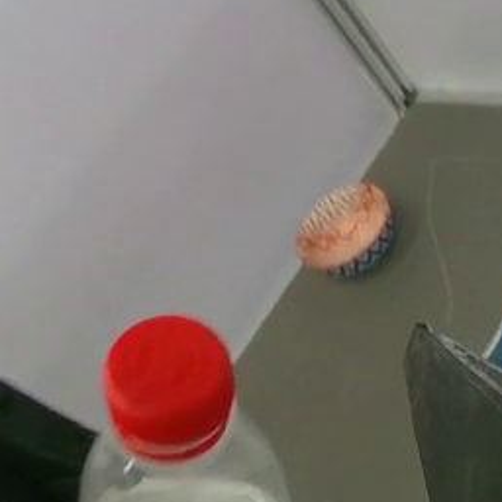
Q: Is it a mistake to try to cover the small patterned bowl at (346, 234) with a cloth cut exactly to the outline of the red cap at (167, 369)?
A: yes
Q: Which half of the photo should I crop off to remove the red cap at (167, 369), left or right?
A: left
